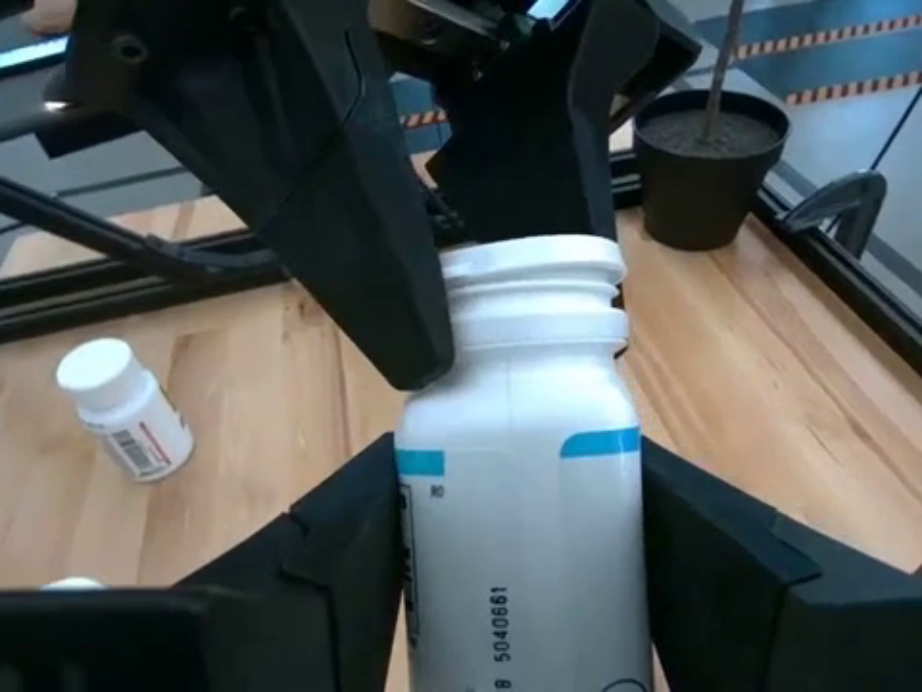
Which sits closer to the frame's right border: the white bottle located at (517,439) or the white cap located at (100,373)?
the white bottle
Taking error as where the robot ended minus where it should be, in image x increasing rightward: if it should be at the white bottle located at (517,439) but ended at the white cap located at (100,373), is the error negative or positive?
negative
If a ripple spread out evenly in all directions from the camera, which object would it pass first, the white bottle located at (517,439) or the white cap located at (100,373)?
the white bottle
